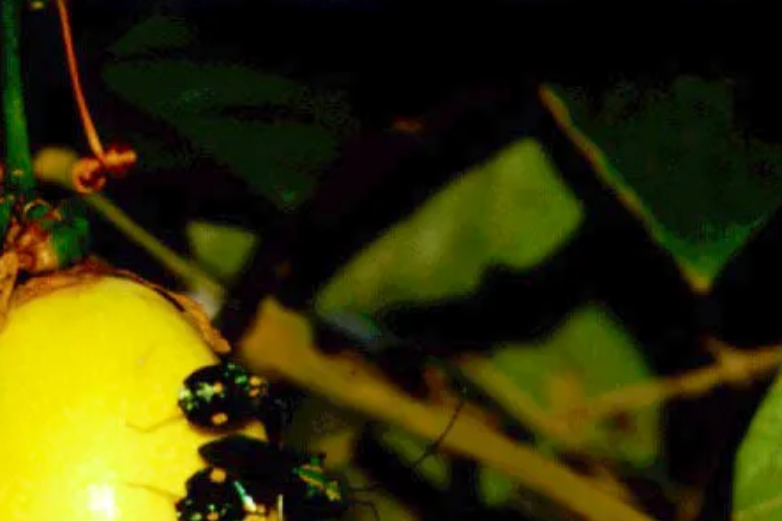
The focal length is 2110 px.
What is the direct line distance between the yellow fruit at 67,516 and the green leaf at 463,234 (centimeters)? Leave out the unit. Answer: 15.4
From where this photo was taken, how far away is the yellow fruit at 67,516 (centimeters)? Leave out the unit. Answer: 21.4
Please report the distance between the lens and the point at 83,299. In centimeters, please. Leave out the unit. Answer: 22.4
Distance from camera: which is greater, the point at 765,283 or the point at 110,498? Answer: point at 765,283
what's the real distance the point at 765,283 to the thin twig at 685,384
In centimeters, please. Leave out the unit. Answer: 2.1
